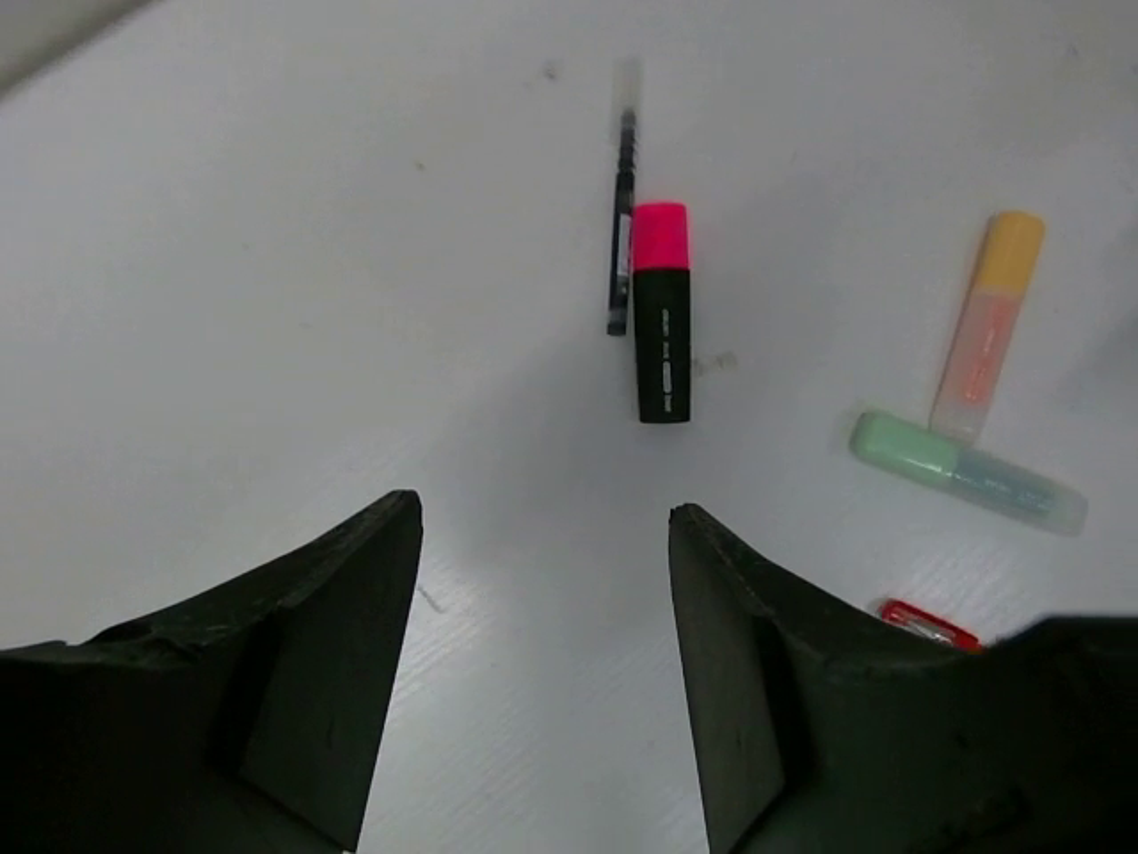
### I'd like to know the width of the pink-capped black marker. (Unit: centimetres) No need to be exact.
About 3 centimetres across.

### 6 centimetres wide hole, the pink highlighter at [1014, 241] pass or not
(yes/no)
yes

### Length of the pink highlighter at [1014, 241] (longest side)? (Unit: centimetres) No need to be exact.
Somewhere around 12 centimetres.

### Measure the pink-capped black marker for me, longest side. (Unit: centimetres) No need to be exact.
Best guess, 10 centimetres.

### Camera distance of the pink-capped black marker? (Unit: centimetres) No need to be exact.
Looks like 33 centimetres.

